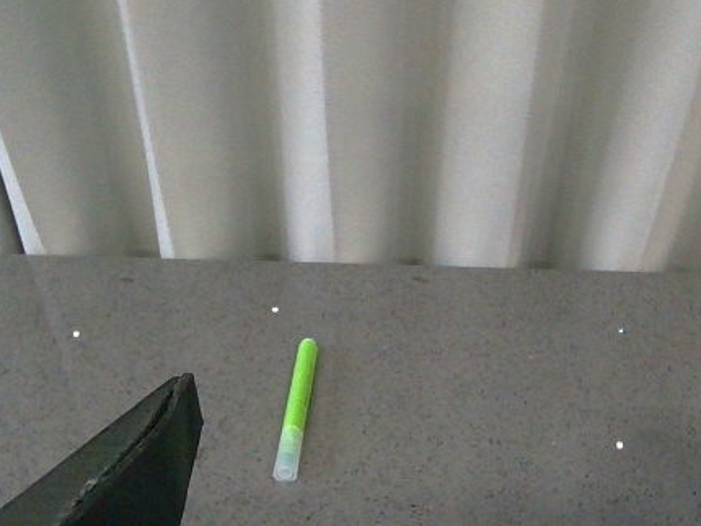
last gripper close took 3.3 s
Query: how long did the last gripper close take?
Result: 3.3 s
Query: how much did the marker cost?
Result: can't tell from the photo
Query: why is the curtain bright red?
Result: It isn't red, the curtain is a pale beige-grey.
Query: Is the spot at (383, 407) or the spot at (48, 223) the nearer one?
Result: the spot at (383, 407)
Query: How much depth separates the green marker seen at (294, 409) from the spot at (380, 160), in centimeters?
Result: 13 centimetres
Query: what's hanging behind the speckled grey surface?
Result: A pale pleated curtain hangs behind it.
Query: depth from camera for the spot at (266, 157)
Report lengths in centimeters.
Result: 64 centimetres
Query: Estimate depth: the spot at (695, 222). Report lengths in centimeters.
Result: 65 centimetres
